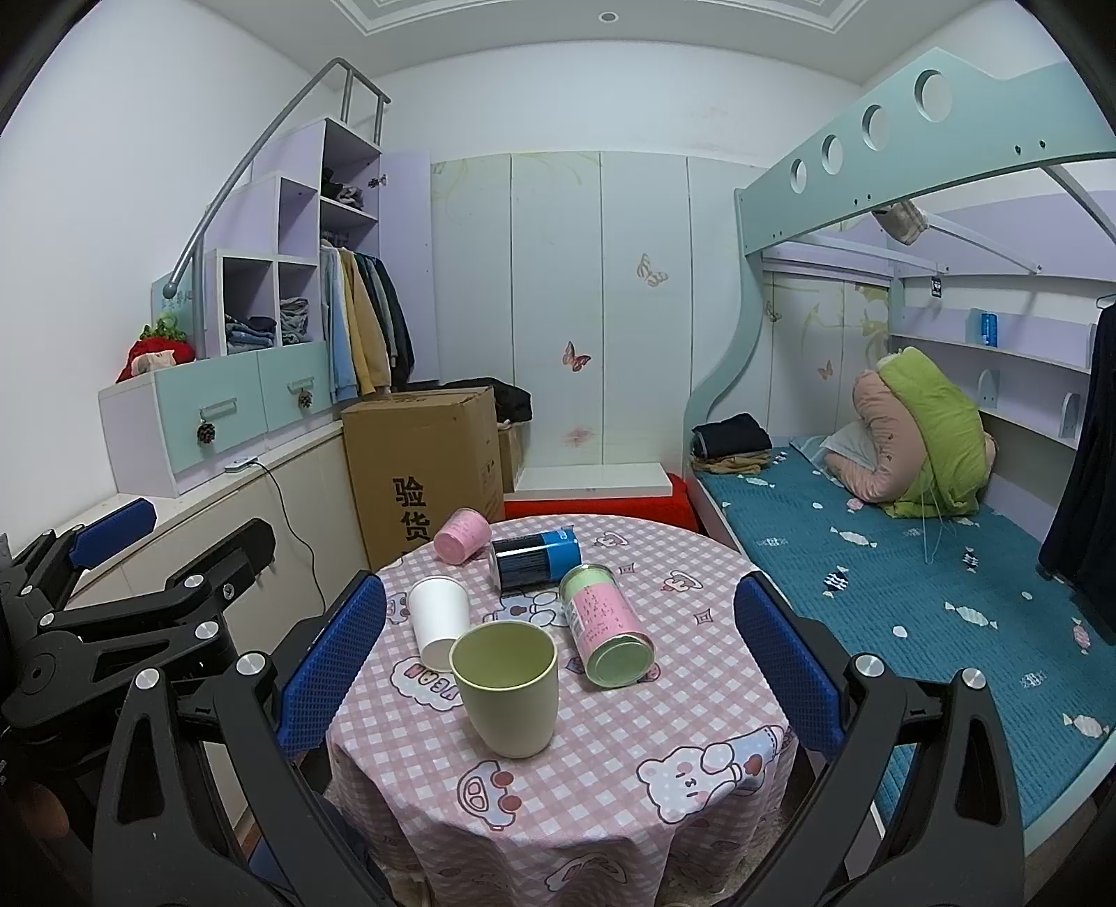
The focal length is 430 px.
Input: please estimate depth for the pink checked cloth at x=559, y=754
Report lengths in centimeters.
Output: About 29.6 cm
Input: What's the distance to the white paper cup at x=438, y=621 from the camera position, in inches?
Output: About 15.6 in
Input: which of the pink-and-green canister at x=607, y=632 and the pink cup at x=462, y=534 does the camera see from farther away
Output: The pink cup
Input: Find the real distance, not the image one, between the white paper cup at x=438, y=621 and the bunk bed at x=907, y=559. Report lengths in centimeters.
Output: About 124.9 cm
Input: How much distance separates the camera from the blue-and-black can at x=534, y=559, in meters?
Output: About 0.526 m
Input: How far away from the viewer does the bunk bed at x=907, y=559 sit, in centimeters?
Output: About 91.0 cm
